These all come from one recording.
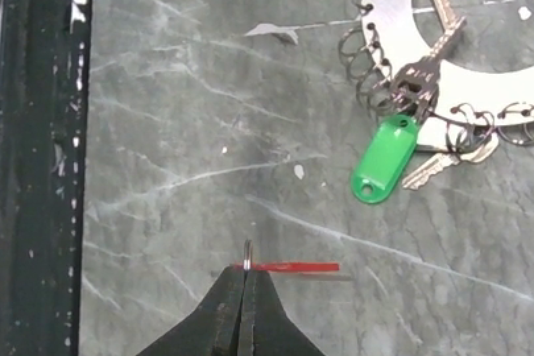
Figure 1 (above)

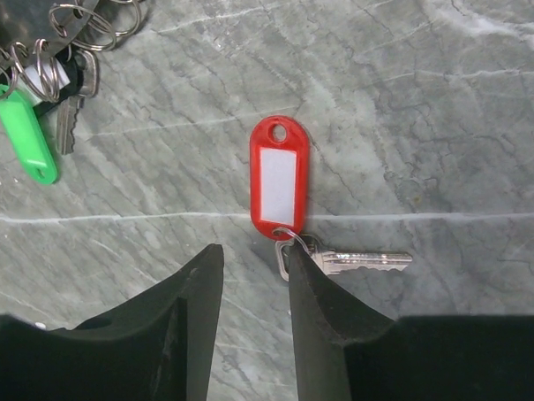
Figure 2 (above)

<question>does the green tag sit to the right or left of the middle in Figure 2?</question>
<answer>left</answer>
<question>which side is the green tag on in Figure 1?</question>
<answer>right</answer>
